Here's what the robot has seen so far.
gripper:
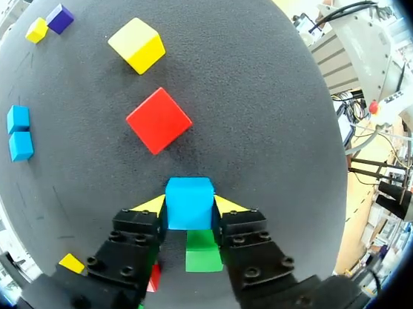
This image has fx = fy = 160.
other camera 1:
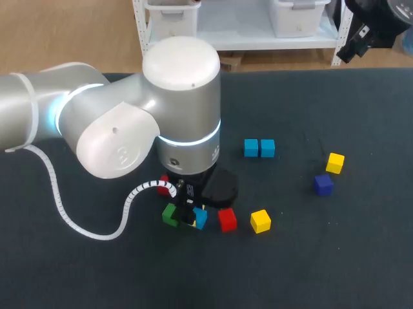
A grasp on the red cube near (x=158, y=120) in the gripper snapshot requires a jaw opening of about 30 mm.
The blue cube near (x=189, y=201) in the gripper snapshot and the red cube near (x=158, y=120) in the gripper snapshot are 55 mm apart.
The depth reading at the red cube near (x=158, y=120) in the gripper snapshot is 90 mm.
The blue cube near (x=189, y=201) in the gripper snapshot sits 95 mm from the camera.
